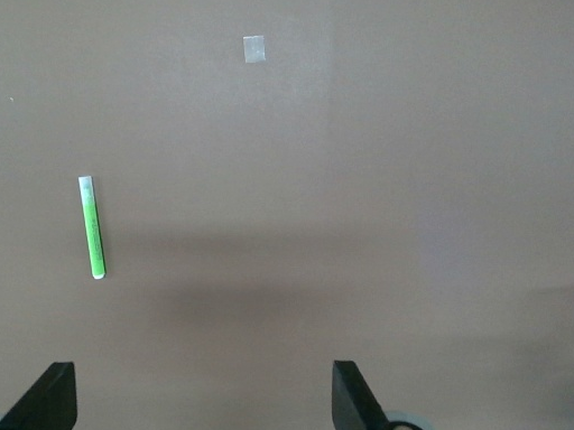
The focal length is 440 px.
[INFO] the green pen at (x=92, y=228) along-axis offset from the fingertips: 381 mm
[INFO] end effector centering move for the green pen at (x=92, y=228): left 166 mm, up 0 mm
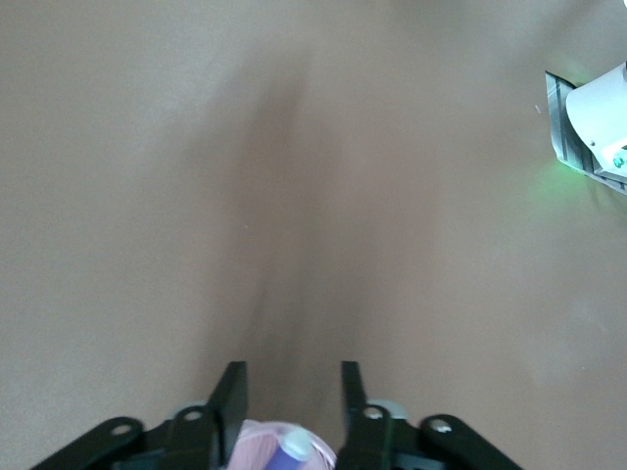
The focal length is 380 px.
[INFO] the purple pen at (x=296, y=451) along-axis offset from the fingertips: 33 mm
